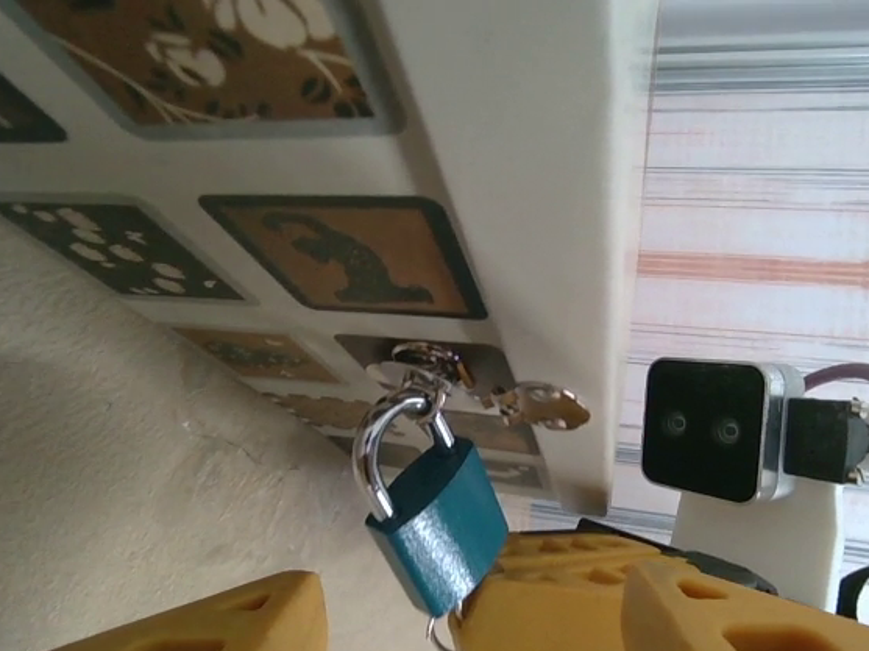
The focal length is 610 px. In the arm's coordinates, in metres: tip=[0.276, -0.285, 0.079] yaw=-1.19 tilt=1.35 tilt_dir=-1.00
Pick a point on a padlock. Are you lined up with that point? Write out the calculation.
Padlock: pixel (436, 523)
Spot straight below the gripper: (115, 539)
Offset right in the image ≈ 0.013 m
Offset up in the image ≈ 0.003 m
Image right, in the arm's axes = (cos(yaw), sin(yaw)) = (cos(-1.19), sin(-1.19)) = (0.372, -0.928)
Image up, in the arm's axes = (-sin(yaw), cos(yaw)) = (0.928, 0.372)
Move = offset right * image right + offset up * image up = 0.013 * (0.372, -0.928) + 0.003 * (0.928, 0.372) = (0.008, -0.011) m
Target = tip + move = (0.276, -0.285) + (0.008, -0.011) = (0.284, -0.296) m
Length of the move = sqrt(0.008^2 + (-0.011)^2) = 0.014 m
Lined up (within 0.02 m)? 0.014 < 0.02, so yes
